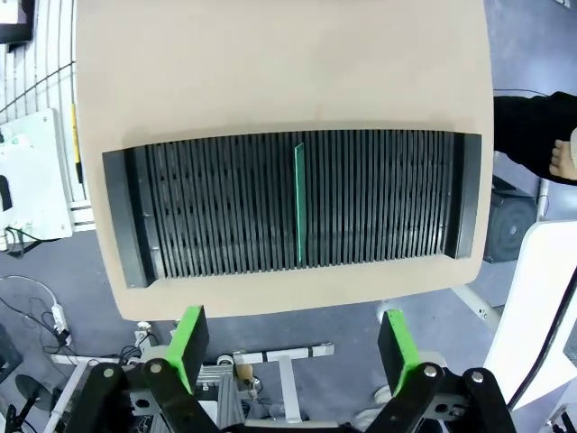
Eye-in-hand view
(1) Teleop here, how wide is the rack so I can set the jaws? I need it in centimeters. Roughly is fine. Format: JSON
Solution: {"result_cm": 18}
(2) distance the upright BCB seen at (299, 206) and the rack seen at (181, 203)
I need it in centimeters. Roughly is fine. Format: JSON
Solution: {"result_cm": 15}
